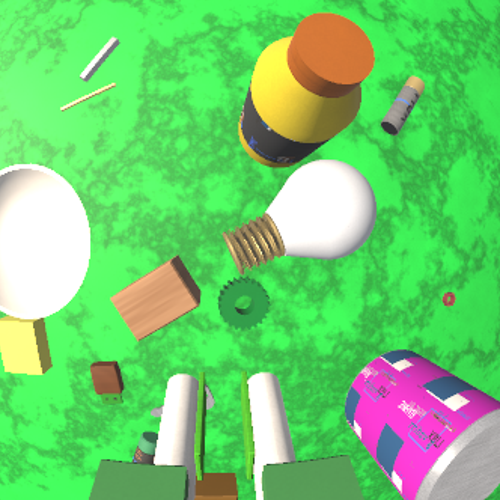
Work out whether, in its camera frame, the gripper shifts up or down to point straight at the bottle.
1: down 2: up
2

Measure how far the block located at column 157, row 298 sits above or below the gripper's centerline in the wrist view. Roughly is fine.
5 mm up

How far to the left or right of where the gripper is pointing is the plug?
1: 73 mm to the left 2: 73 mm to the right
1

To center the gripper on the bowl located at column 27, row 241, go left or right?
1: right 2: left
2

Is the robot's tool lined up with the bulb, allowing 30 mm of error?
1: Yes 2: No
2

